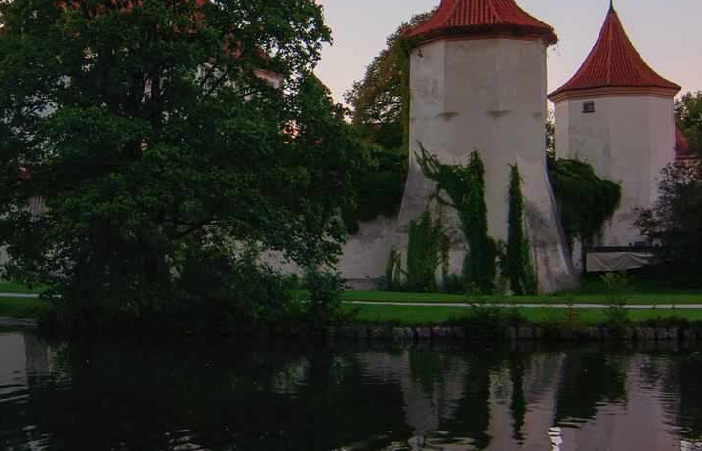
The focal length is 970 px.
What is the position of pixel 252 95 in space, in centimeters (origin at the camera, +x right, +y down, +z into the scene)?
(-207, -270, 2022)

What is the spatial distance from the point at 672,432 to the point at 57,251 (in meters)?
13.7

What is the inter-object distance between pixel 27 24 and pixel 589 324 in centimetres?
1275

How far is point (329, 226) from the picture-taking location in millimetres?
19764

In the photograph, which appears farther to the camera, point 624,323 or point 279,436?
point 624,323

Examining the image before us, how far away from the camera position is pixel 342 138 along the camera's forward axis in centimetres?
1973

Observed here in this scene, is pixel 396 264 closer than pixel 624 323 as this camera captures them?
No

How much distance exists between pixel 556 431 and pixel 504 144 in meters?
18.5

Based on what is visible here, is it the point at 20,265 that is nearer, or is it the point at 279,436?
the point at 279,436

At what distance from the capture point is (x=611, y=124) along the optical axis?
36.9 metres

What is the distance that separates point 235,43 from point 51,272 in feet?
20.2

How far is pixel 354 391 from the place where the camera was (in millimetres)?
12681

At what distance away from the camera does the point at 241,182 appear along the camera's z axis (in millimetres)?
18247

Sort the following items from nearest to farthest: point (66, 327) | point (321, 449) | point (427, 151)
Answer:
point (321, 449) → point (66, 327) → point (427, 151)

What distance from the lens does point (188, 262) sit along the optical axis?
19.6 meters

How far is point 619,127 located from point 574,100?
205 centimetres

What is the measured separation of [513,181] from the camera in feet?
90.9

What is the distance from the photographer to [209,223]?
64.0 ft

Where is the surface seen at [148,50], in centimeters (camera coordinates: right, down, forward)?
(-399, -344, 1897)

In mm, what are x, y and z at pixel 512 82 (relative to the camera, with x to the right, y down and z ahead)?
(4489, -4009, 28019)

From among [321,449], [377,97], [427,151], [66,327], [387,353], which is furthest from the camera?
[377,97]

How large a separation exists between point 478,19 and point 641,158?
11.5m

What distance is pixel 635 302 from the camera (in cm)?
2301
